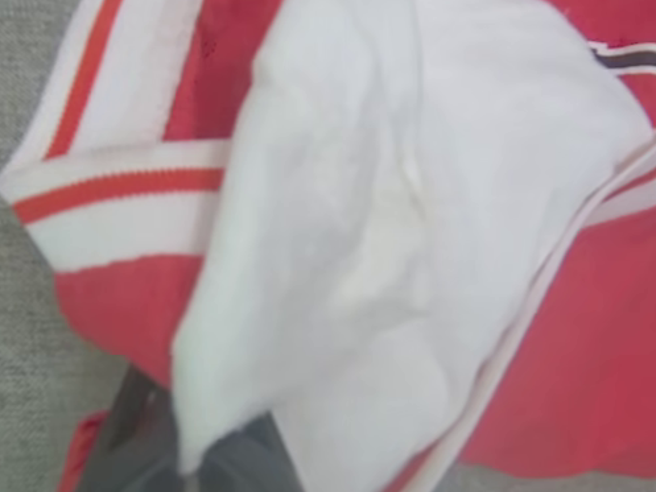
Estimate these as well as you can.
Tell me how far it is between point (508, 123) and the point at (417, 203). Around 1.1 inches.
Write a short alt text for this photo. Crumpled red and white striped fabric lies on a grey textured surface.
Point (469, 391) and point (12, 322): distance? Around 3.5 inches.
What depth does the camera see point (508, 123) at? Around 5.2 inches.
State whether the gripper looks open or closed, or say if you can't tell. I can't tell, because the fabric covers much of the dark shape at the bottom edge.
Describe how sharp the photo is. Soft and somewhat blurry
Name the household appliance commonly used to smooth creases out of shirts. An iron
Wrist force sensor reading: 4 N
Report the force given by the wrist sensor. 4 N
